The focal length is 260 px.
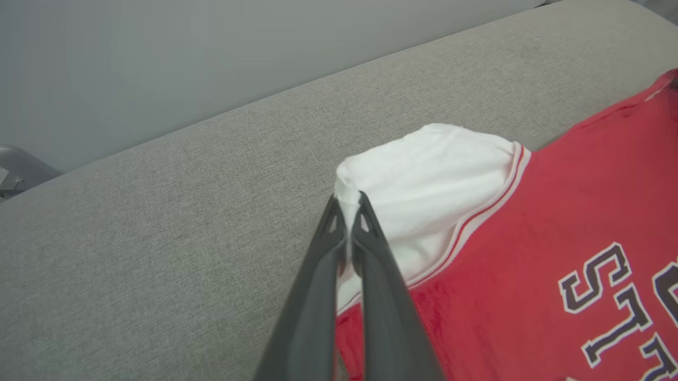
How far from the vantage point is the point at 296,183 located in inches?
7.97

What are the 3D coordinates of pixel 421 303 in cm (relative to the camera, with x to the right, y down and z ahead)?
(5.2, 7.7, 15.9)

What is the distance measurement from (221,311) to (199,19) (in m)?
0.362

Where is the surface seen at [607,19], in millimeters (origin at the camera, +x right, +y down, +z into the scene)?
(439, -262, 393)

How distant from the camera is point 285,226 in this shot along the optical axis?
0.603 ft

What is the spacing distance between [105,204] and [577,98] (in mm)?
459

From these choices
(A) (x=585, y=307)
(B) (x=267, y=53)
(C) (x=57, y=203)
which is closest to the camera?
(A) (x=585, y=307)

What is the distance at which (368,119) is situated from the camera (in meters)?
0.241

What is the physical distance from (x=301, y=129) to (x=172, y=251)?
0.139 meters

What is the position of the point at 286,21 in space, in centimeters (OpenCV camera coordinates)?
(-7.7, -23.5, 37.7)

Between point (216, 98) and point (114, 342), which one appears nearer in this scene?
point (114, 342)

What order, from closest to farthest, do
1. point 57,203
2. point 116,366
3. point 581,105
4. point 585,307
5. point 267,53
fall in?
point 116,366, point 585,307, point 57,203, point 581,105, point 267,53

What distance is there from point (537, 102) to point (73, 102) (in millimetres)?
600

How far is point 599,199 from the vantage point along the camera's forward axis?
0.661 ft

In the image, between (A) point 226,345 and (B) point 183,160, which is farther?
(B) point 183,160

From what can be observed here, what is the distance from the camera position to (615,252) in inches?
6.99

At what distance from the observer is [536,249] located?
180 mm

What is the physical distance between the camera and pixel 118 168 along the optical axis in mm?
213

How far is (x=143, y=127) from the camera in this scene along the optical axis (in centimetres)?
43.2

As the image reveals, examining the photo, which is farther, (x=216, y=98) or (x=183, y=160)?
(x=216, y=98)

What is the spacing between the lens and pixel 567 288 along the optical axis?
167 millimetres

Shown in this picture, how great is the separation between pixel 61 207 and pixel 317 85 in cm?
24.4

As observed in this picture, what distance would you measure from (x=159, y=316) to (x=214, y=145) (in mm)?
135
